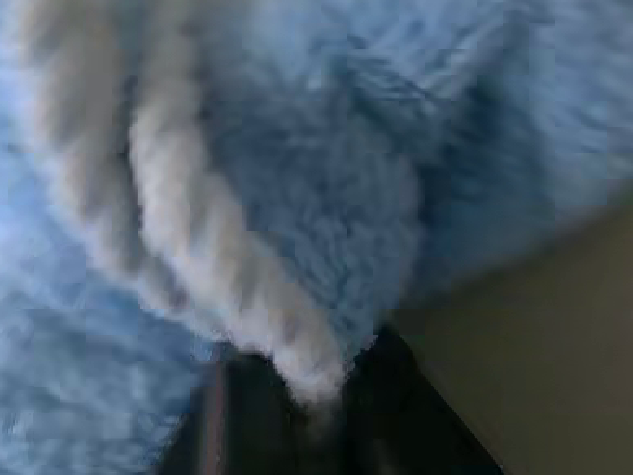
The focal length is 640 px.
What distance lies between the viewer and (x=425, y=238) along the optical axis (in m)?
0.08

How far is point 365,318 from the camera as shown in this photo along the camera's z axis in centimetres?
7.3

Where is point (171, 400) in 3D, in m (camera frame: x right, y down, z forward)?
(-0.019, 0.022, 0.082)

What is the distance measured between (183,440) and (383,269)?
0.03 m

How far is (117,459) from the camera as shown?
0.08 metres

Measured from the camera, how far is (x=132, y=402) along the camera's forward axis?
8.3cm

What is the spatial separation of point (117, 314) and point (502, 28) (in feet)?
0.18

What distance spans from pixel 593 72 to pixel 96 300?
6.4 centimetres

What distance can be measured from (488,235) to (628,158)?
16 millimetres

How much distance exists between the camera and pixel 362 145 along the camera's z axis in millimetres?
75

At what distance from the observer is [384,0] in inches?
2.89

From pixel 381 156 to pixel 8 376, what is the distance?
0.06 metres

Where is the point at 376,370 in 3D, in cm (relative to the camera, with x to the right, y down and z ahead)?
(0.6, 1.4, 6.9)

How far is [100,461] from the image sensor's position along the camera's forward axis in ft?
0.27

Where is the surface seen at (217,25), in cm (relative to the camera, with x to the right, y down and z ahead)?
(-1.2, -2.5, 7.6)

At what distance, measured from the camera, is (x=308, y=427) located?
6.8cm

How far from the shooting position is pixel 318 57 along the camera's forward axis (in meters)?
0.07
